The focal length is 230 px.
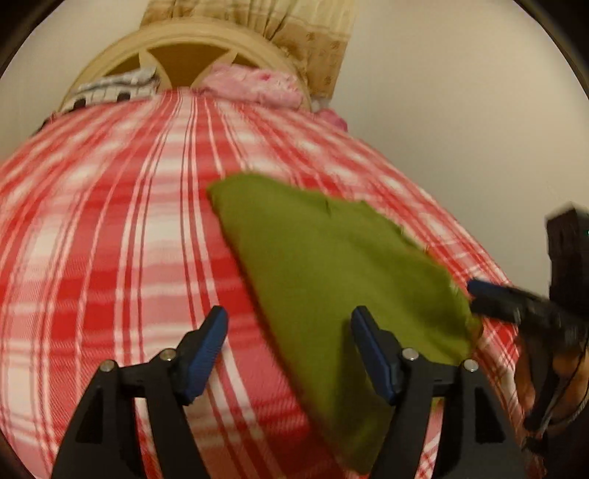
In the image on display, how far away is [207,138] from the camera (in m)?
0.43

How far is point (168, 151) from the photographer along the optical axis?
35.0cm

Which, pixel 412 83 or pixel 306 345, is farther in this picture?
pixel 412 83

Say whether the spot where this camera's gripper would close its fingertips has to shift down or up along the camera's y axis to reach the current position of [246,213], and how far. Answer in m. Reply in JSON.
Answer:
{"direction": "up", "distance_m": 0.072}

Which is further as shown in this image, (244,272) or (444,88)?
(444,88)

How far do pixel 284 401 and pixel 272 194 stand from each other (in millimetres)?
194

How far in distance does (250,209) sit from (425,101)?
1.63 metres

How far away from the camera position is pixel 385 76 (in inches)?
51.10

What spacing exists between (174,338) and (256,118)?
74.8 centimetres

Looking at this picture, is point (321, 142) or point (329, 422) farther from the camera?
point (321, 142)

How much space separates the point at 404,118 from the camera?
4.202 feet

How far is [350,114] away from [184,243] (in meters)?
1.94

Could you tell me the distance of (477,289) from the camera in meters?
0.18

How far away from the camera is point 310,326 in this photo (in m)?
0.14

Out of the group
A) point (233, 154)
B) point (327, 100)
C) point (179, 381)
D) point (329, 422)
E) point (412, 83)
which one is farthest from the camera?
point (327, 100)

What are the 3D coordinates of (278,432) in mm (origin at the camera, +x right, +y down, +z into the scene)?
(-7, 120, 114)

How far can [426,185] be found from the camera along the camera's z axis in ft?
4.08

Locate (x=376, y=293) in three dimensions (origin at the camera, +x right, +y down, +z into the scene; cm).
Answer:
(7.0, 3.3, 16.5)

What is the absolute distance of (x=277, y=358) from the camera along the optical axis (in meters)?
0.15

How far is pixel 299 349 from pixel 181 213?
19.7cm

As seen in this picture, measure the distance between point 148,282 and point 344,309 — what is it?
0.524ft

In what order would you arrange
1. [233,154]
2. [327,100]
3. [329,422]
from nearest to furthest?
[329,422], [233,154], [327,100]

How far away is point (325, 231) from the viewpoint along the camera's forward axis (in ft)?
0.67

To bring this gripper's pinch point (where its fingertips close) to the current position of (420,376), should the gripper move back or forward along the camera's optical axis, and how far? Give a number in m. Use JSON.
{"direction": "back", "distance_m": 0.072}

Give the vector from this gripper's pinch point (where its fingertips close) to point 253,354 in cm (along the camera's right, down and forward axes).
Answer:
(-2.5, 4.1, 2.1)

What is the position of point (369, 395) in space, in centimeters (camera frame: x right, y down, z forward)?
(4.8, 8.5, 10.7)

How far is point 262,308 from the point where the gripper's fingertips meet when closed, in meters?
0.04
